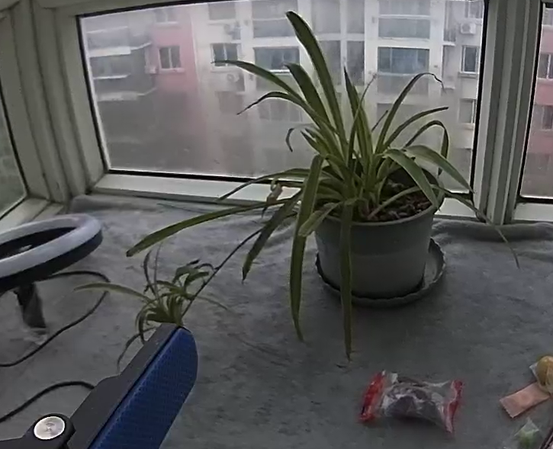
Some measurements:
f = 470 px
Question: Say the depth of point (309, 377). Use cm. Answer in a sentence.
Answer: Point (309, 377) is at a depth of 43.4 centimetres.

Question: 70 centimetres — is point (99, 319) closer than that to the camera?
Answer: Yes.

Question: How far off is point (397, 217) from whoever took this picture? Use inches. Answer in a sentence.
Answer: The distance between the lens and point (397, 217) is 18.9 inches.

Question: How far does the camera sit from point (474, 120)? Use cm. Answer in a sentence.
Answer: Looking through the camera, point (474, 120) is about 57.2 centimetres away.

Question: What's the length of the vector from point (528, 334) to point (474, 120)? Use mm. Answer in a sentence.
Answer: The Euclidean distance from point (528, 334) to point (474, 120) measures 297 millimetres.

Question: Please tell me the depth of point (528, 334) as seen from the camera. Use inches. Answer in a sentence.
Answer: Seen from the camera, point (528, 334) lies at a depth of 16.9 inches.

